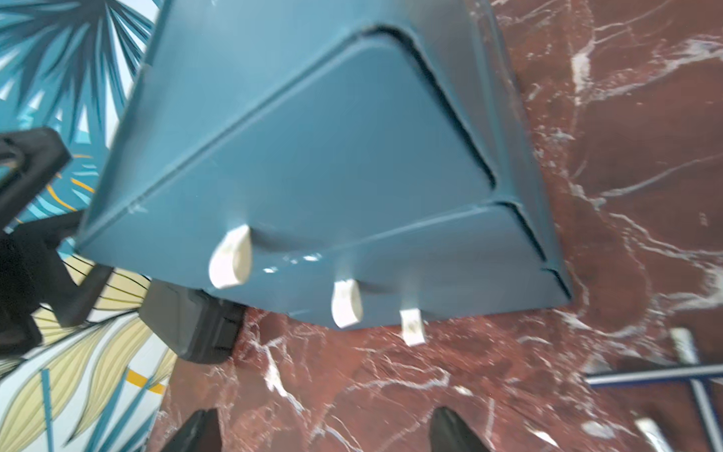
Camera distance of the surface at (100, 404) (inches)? 18.3 inches
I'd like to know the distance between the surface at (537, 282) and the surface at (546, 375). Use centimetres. 7.3 centimetres
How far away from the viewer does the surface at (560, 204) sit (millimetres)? 255 millimetres
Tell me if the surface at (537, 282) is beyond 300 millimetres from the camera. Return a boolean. false
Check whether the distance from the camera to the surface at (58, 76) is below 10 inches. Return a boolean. false
